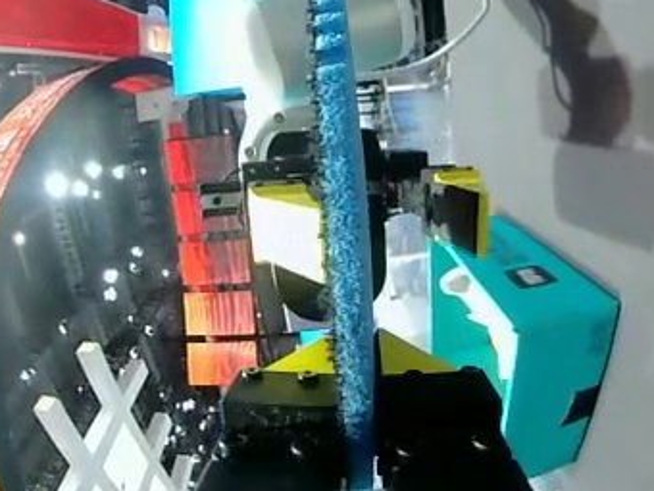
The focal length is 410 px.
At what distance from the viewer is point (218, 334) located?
7.460 meters

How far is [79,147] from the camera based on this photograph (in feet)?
16.720

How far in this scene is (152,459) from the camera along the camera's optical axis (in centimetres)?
566.2

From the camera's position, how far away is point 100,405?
538.0 centimetres

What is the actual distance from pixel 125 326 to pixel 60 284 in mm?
1646

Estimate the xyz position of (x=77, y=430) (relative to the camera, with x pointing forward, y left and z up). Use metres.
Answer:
(4.879, 3.823, -2.919)

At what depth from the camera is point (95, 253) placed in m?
5.631

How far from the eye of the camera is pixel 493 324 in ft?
1.759

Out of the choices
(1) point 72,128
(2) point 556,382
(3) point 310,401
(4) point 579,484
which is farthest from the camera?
(1) point 72,128

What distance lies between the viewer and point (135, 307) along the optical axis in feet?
21.553

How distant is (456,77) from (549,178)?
1.365 ft

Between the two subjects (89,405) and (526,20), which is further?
(89,405)

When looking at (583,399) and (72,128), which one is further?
(72,128)

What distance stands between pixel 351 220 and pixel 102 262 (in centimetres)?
680.2

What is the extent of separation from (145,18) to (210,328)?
5595 mm

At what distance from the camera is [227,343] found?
749.6 centimetres

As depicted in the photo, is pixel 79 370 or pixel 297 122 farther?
pixel 79 370

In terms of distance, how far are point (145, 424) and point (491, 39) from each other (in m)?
7.676

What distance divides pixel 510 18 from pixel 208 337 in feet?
25.306

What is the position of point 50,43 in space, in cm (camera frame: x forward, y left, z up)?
(369.3, 350.8, 223.7)

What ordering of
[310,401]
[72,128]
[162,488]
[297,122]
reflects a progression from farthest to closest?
1. [162,488]
2. [72,128]
3. [297,122]
4. [310,401]

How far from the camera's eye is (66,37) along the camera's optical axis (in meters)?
3.924

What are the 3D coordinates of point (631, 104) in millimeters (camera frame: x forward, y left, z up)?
(303, -301, 131)
